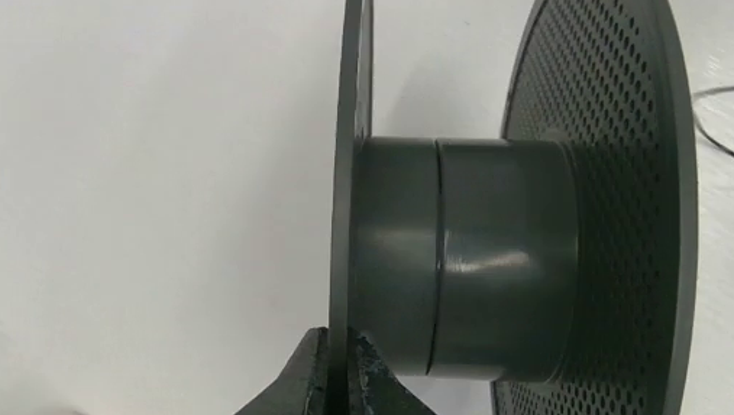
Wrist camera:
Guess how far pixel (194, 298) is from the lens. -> 387 mm
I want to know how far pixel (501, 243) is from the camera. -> 161 mm
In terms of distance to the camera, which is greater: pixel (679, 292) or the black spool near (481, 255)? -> the black spool near (481, 255)
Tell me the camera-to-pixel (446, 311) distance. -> 160 mm
